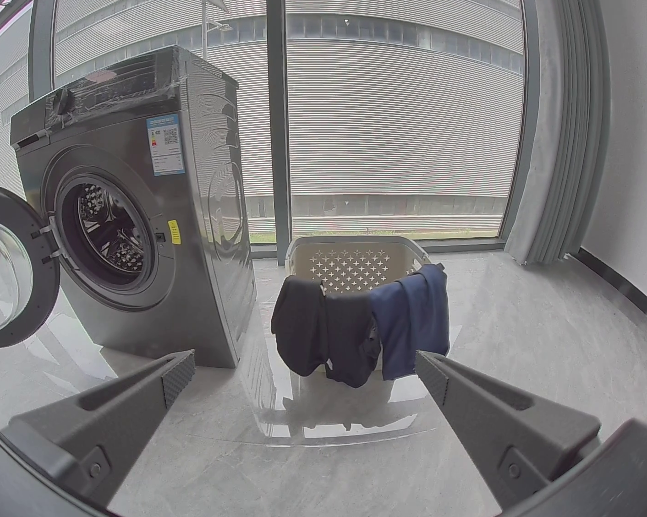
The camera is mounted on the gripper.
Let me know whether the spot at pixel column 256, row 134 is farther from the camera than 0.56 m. Yes.
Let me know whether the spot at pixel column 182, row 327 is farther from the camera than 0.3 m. Yes.
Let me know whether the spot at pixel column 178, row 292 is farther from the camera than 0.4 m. Yes.
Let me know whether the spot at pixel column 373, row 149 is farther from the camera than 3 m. No.
